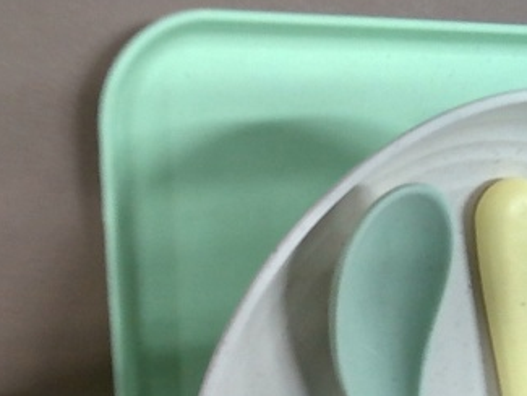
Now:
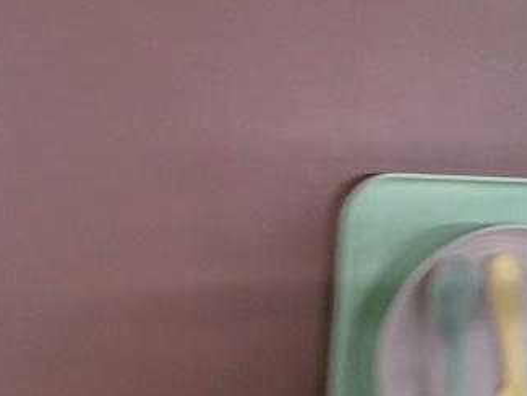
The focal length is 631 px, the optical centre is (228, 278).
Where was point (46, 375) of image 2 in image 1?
out of view
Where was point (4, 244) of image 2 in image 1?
out of view
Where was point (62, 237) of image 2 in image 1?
out of view
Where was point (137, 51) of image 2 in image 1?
out of view
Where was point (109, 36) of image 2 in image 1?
out of view
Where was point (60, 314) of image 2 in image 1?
out of view
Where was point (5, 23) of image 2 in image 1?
out of view
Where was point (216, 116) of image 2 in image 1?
out of view
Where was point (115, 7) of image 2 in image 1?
out of view
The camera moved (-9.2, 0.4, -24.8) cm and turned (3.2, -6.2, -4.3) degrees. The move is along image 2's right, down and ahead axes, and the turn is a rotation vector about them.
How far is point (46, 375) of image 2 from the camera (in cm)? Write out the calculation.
Match in image 1: out of view, so can't triangulate
Depth ≈ 41.8 cm
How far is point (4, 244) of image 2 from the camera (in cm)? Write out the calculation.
Match in image 1: out of view, so can't triangulate
Depth ≈ 39.8 cm
